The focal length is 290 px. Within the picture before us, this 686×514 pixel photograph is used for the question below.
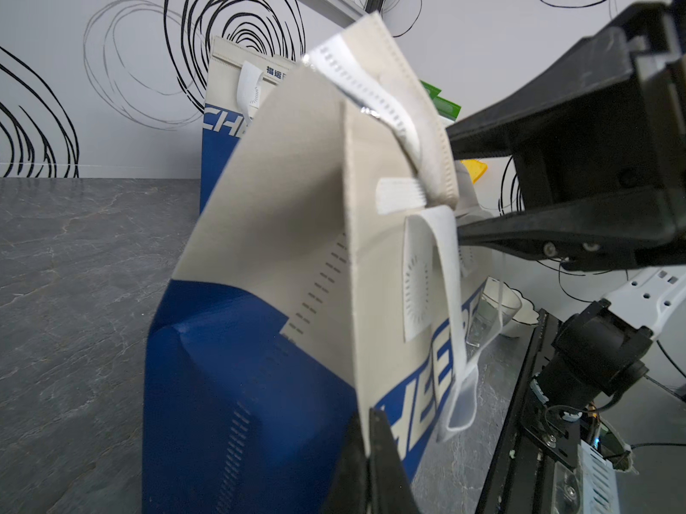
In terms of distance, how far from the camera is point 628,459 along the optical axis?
0.348m

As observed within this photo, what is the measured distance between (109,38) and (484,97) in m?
0.726

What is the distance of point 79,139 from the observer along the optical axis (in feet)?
1.746

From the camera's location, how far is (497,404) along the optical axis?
0.373 metres

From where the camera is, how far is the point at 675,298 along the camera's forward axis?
295 mm

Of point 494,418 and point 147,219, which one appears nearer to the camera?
point 494,418

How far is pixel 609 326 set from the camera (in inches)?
12.57

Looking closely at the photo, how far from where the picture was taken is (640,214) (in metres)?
0.098

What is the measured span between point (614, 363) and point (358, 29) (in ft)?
1.379

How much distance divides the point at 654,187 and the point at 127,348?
39.5 centimetres

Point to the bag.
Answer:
(246,379)

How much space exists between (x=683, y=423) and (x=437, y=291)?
2.315 ft

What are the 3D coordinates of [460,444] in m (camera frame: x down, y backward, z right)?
(0.197, -0.310, 0.132)

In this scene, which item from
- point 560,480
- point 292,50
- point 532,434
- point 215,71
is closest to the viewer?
point 560,480

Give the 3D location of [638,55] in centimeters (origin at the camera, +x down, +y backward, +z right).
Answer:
(-7.2, -10.1, 11.2)

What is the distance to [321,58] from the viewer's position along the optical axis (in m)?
0.074

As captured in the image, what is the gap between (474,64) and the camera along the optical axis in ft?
2.163

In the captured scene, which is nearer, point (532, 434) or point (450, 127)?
point (450, 127)
